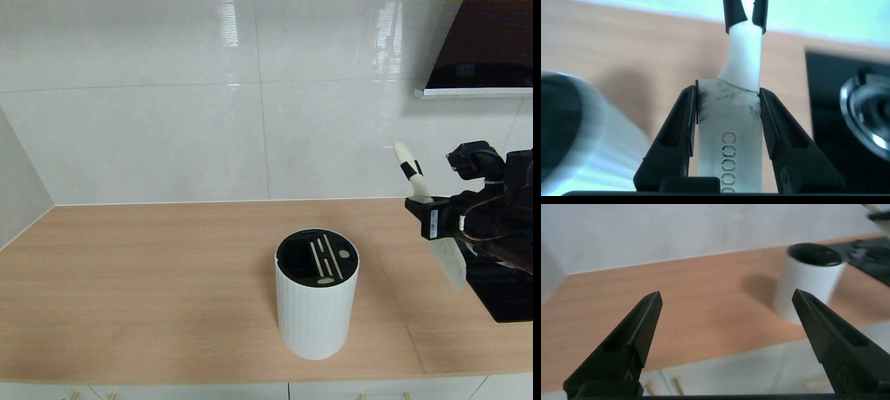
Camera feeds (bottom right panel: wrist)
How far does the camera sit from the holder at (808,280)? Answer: 413mm
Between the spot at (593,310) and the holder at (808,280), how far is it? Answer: 670mm
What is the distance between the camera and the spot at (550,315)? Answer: 599mm
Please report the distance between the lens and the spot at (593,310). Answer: 608mm
